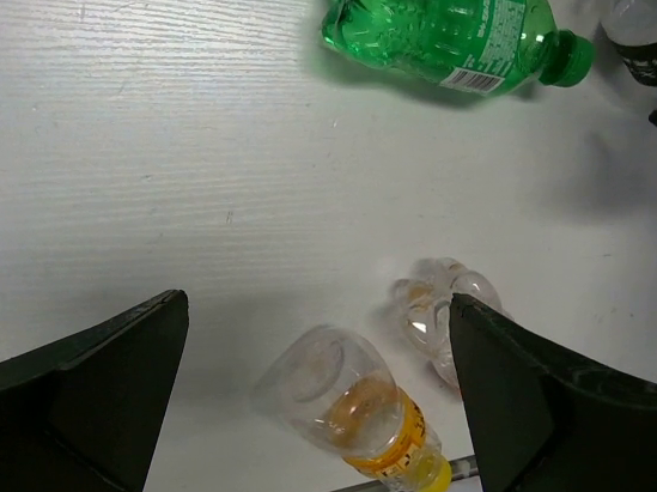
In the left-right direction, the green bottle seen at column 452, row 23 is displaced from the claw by 0.063 m right.
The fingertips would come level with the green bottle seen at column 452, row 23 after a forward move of 0.149 m.
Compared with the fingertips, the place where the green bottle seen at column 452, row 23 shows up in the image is higher.
